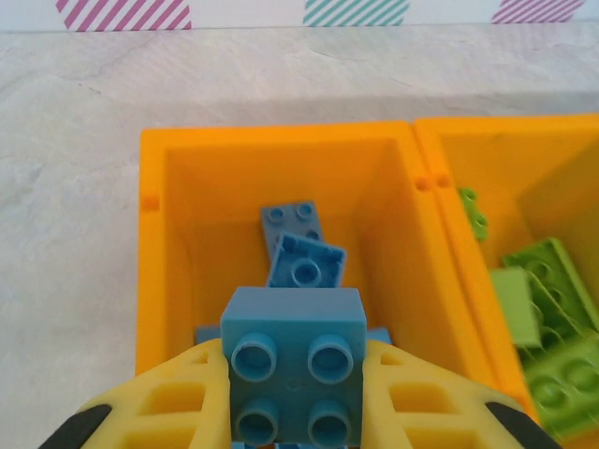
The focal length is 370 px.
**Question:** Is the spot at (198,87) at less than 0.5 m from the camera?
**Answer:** Yep.

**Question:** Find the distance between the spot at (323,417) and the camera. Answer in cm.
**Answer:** 7.7 cm.

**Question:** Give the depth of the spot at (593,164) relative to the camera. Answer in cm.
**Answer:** 19.7 cm.

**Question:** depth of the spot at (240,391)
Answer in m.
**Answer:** 0.070 m.

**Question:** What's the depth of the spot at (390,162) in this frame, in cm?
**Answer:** 17.2 cm.

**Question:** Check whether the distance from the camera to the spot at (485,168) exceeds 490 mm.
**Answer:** Nope.

